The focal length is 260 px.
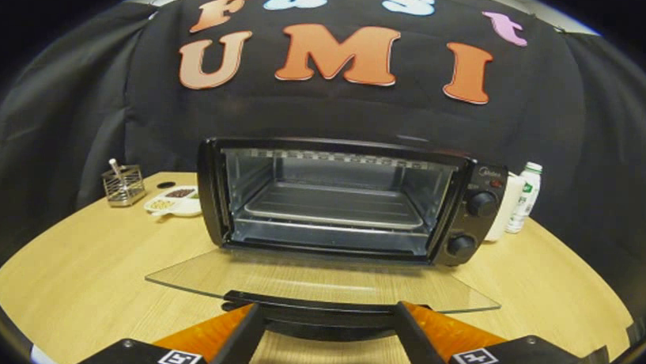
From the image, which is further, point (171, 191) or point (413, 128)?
point (413, 128)

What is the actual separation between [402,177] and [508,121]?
23.11 inches

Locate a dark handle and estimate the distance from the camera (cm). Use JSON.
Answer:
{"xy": [325, 316], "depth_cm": 14.9}

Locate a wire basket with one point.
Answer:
(122, 185)

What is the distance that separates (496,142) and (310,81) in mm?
644

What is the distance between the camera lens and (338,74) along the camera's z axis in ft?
2.430

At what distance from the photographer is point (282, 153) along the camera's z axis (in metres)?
0.273

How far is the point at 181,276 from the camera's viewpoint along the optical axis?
0.278 m

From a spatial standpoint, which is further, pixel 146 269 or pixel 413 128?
pixel 413 128

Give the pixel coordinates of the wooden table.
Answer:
(88, 282)

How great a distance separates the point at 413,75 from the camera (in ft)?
2.317

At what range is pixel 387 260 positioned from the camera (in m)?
0.311

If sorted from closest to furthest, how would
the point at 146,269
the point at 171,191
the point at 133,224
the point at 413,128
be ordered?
the point at 146,269
the point at 133,224
the point at 171,191
the point at 413,128

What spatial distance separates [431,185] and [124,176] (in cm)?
63.3

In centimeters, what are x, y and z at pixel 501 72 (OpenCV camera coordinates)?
(58.0, -45.7, 63.4)

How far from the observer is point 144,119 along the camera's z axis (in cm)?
88.5

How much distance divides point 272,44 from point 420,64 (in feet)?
1.530

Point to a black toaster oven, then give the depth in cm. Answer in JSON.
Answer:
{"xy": [349, 198], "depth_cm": 40.9}

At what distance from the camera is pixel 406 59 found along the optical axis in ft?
2.264

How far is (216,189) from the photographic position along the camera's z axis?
0.974 ft

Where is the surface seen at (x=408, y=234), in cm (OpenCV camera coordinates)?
(10.8, 7.4, 30.7)
